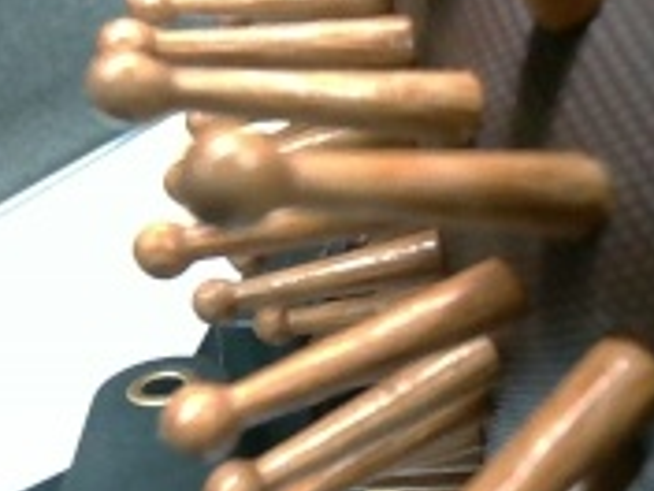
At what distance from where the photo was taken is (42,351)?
359 millimetres

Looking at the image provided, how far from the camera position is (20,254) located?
0.406 metres

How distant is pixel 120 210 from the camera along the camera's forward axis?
1.384ft

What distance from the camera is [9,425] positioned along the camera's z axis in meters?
0.334

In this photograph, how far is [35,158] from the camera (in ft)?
4.383

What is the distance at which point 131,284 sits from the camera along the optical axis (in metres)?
0.377

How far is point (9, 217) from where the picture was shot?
1.388ft
